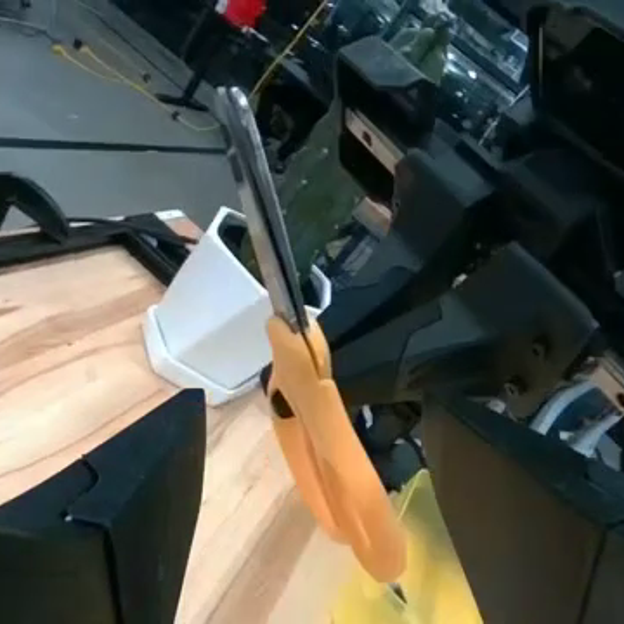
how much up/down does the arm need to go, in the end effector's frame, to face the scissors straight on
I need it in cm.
Down by 1.8 cm.
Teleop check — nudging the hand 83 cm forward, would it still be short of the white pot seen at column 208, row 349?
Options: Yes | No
No
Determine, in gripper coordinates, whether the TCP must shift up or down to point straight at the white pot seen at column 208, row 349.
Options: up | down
down
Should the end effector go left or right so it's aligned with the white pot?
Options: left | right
left
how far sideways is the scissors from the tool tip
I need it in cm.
Right by 0.3 cm.
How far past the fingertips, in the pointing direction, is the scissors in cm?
0.8 cm.
